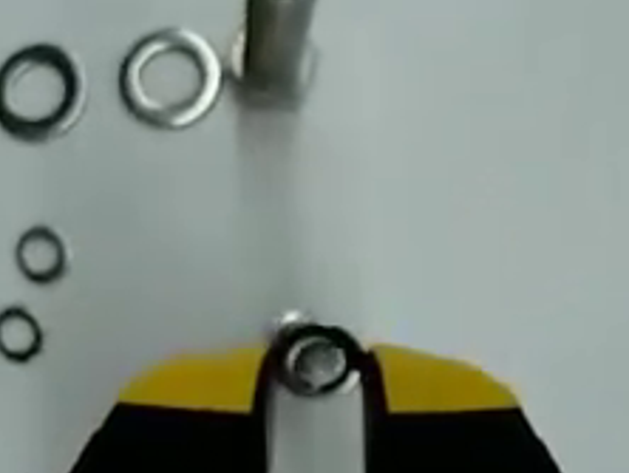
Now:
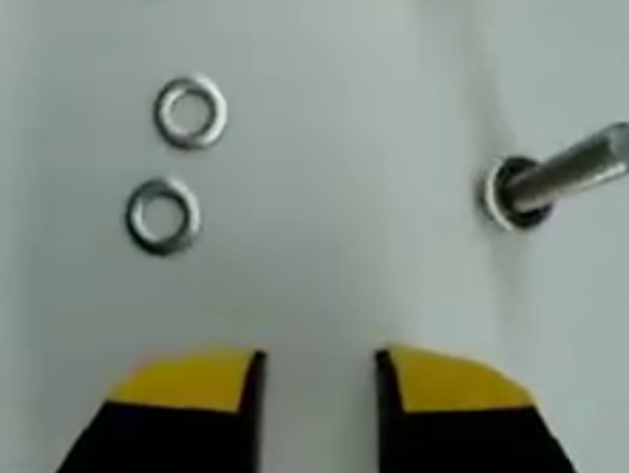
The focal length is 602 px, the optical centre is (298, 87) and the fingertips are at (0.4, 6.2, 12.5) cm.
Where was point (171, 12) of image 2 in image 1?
[36, 166]
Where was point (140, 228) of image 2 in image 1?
[4, 341]
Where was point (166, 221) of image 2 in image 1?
[24, 337]
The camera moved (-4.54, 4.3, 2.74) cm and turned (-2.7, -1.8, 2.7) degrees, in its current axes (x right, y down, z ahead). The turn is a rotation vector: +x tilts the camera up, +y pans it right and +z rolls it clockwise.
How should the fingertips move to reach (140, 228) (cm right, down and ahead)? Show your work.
Same point in image 1: (4, 341)
Lens distortion: too large to triangulate
Depth ≈ 14.2 cm
Right of the camera ≈ -3.9 cm
Down from the camera ≈ 3.5 cm
From the fingertips = (right, down, depth) - fingertips = (-3.9, 3.5, 14.2) - (0.4, 6.2, 12.5) = (-4.3, -2.7, 1.7) cm
Between the fingers? no
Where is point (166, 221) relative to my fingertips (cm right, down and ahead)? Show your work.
Same point in image 1: (24, 337)
Lens distortion: too large to triangulate
Depth ≈ 14.4 cm
Right of the camera ≈ -3.3 cm
Down from the camera ≈ 3.3 cm
From the fingertips = (right, down, depth) - fingertips = (-3.3, 3.3, 14.4) - (0.4, 6.2, 12.5) = (-3.7, -2.9, 1.9) cm
Between the fingers? no
